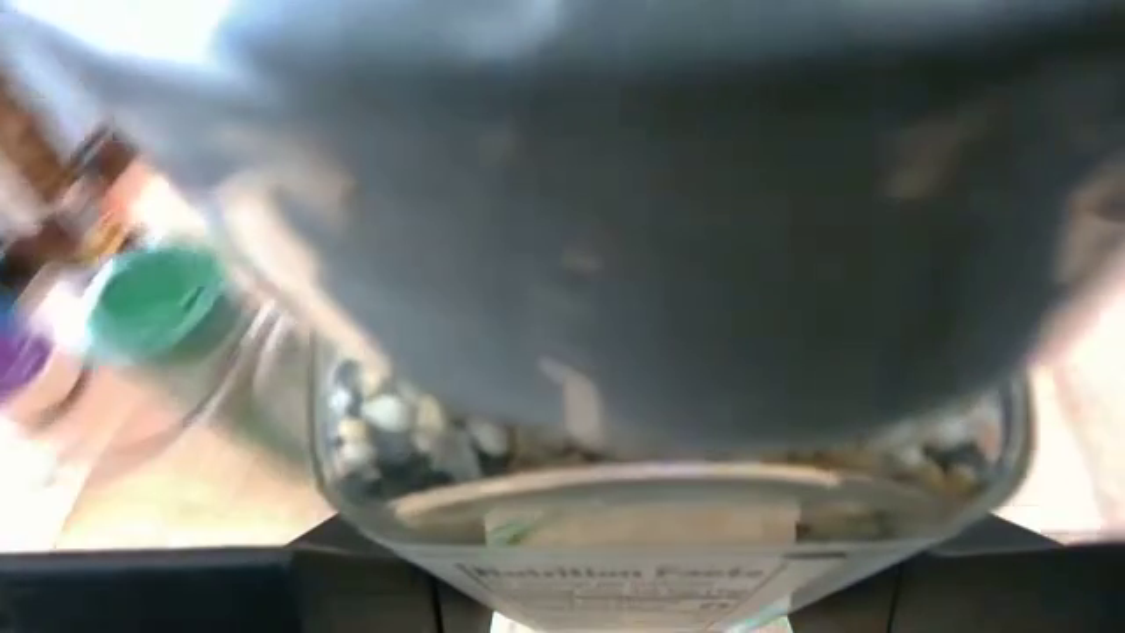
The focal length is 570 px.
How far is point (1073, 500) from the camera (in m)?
0.216
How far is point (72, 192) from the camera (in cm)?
27.8
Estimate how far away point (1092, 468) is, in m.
0.222
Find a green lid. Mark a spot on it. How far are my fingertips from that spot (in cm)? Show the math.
Where the fingertips would meet: at (619, 421), depth ≈ 11.0 cm
Green lid: at (162, 315), depth ≈ 16.4 cm
Forward = object depth − fingertip depth = 16.4 − 11.0 = 5.4 cm
Right of the fingertips ≈ -12.7 cm
Down from the fingertips ≈ -2.1 cm
Distance = √(forward² + right² + down²) = √(5.4² + (-12.7)² + (-2.1)²) = 14.0 cm
